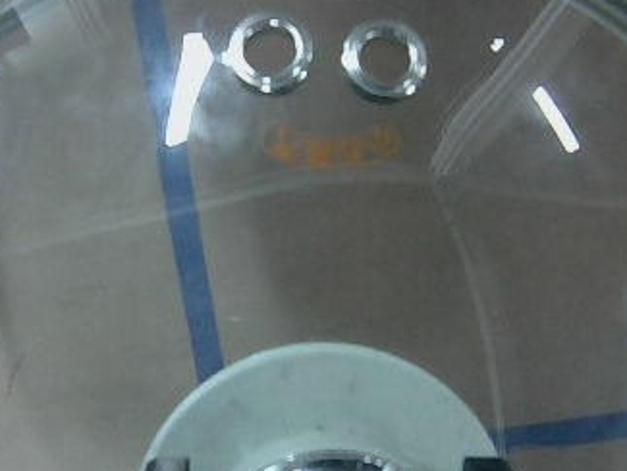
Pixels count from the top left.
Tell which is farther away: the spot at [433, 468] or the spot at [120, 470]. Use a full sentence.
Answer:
Of the spot at [433, 468] and the spot at [120, 470], the one sitting further away is the spot at [120, 470].
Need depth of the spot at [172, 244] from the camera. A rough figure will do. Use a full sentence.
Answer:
From the viewpoint of this photo, the spot at [172, 244] is 12 inches away.
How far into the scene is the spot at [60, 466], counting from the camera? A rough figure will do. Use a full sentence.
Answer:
Measured from the camera, the spot at [60, 466] is 12 inches away.
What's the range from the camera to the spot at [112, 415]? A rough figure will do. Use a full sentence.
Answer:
In camera coordinates, the spot at [112, 415] has a depth of 12 inches.
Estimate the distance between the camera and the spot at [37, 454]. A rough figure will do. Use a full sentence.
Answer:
The range from the camera to the spot at [37, 454] is 12 inches.
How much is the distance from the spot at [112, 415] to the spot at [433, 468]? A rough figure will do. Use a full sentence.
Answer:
As the crow flies, the spot at [112, 415] to the spot at [433, 468] is 7 inches.
